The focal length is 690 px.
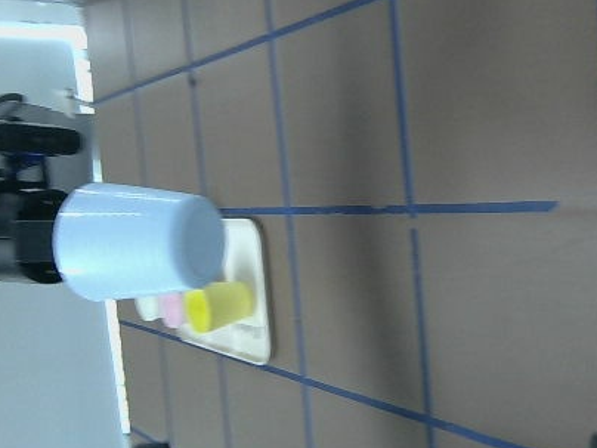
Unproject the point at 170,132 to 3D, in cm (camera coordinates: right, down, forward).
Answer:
(-22.4, -16.1, 121.5)

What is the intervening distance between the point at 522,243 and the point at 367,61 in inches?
11.16

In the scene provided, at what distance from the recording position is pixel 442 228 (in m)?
0.718

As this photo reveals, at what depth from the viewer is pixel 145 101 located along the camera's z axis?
1.288 meters

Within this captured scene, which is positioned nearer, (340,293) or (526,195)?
(526,195)

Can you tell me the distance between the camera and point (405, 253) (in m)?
0.766

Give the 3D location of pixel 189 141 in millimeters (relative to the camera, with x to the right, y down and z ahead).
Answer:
(-182, -139, 1161)

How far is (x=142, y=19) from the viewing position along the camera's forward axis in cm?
125.3

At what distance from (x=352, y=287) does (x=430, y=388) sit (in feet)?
0.520

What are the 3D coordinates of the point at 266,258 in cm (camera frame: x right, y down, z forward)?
(-4.6, 4.9, 100.5)

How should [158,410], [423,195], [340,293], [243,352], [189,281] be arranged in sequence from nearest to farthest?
[189,281], [423,195], [340,293], [243,352], [158,410]

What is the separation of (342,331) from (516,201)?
325mm

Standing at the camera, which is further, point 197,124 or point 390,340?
point 197,124

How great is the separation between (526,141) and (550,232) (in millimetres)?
86

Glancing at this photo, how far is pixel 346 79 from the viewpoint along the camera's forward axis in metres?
0.815

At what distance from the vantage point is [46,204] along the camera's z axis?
0.546m

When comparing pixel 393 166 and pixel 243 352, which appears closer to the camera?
pixel 393 166

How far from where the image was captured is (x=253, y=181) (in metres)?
1.009

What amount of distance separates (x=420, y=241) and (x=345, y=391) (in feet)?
0.827

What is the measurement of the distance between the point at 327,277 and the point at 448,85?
1.029 feet

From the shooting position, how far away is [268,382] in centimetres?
104.2

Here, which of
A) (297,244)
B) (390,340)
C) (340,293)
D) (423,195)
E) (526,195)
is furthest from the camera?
(297,244)

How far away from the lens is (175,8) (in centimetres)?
114.6
